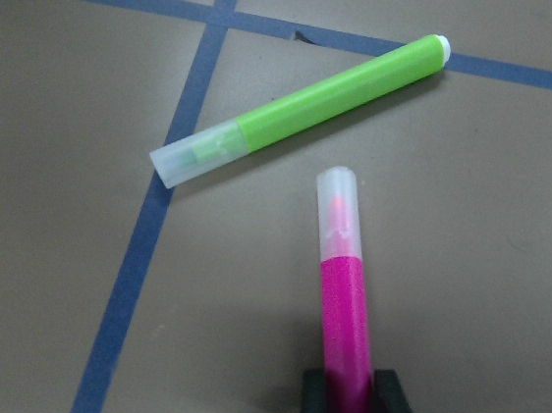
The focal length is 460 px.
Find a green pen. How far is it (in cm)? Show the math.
Position in the image: (228, 141)
Endpoints: (157, 171), (449, 45)
Size in the image = √((449 − 157)² + (171 − 45)²) = 318 px
Actual size ≈ 13.0 cm
Depth = focal length × actual size ÷ size in the image = 460 × 13.0 ÷ 318 = 18.8 cm
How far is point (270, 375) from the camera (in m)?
0.158
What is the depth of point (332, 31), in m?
0.209
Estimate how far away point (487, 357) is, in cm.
16.3
